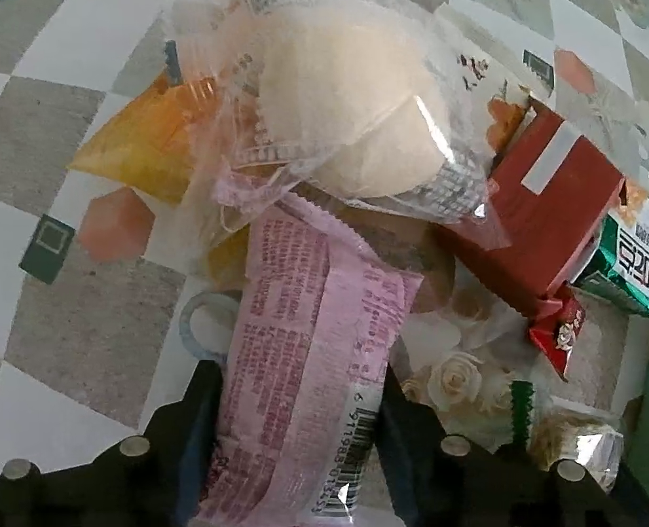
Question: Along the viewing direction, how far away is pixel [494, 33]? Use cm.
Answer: 17.0

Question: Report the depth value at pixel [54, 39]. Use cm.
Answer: 14.4

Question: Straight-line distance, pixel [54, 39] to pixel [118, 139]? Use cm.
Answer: 11.1

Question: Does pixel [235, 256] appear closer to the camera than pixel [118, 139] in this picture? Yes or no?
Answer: No

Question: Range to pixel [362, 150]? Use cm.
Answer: 9.0

